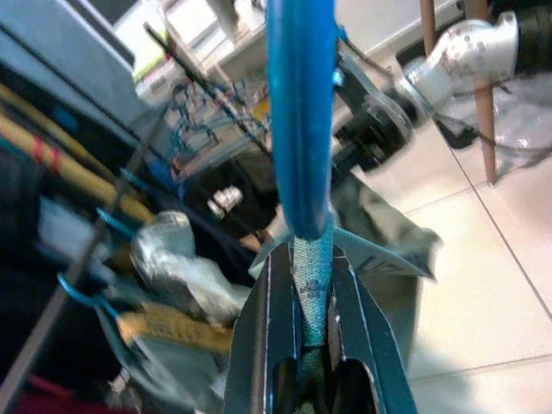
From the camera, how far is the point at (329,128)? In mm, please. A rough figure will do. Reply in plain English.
Measured from the camera, the point at (329,128) is 58 millimetres away.
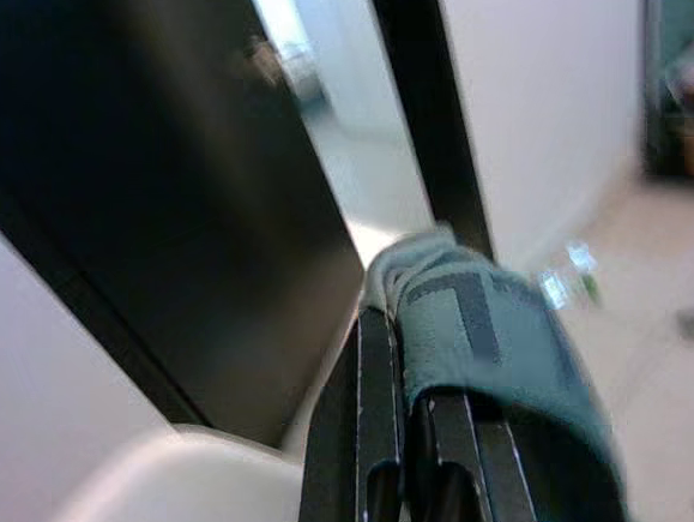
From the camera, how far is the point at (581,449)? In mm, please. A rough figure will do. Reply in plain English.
Measured from the camera, the point at (581,449) is 65 millimetres away.
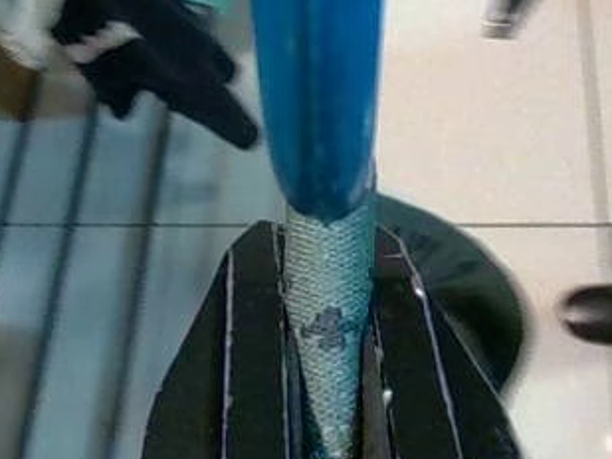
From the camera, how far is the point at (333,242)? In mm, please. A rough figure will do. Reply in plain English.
Measured from the camera, the point at (333,242) is 78 millimetres away.
